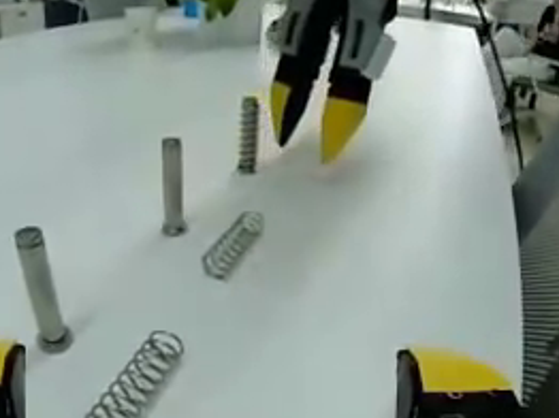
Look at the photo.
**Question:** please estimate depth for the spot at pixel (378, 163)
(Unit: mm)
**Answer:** 382

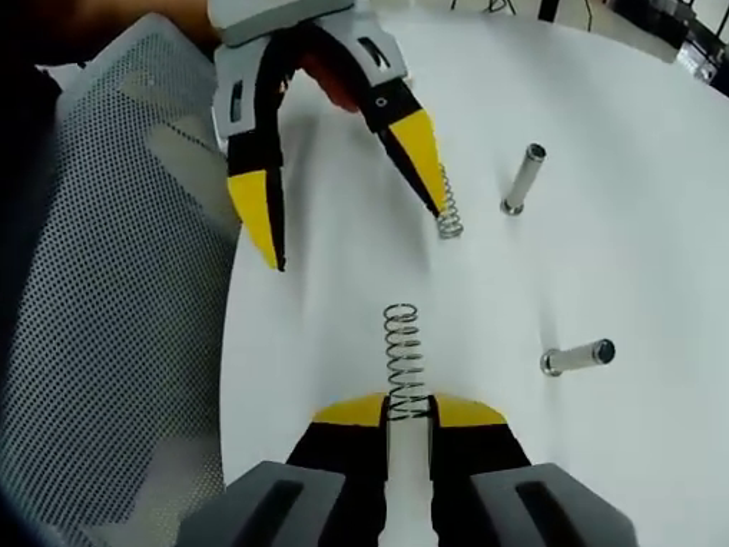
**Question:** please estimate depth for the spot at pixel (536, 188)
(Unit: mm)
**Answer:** 194

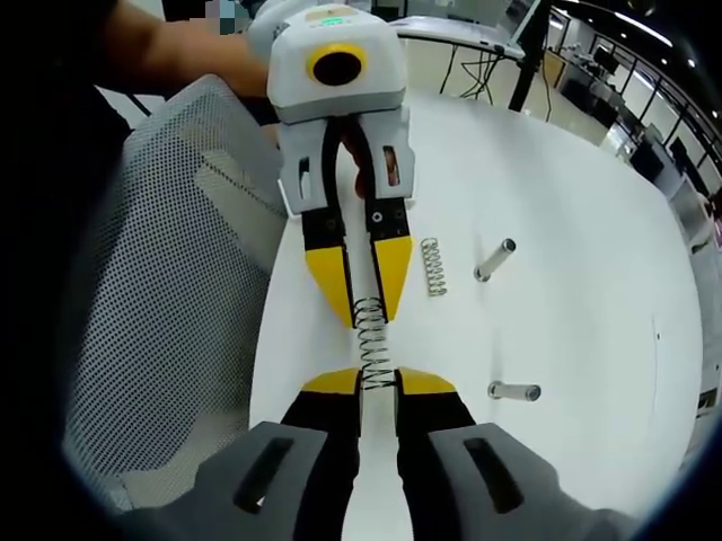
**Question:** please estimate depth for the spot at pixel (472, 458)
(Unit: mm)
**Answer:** 42

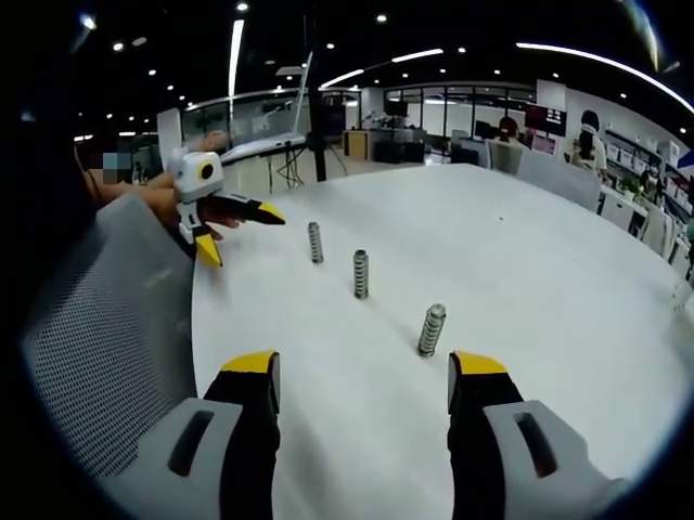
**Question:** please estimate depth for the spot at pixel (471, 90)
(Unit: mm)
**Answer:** 3903

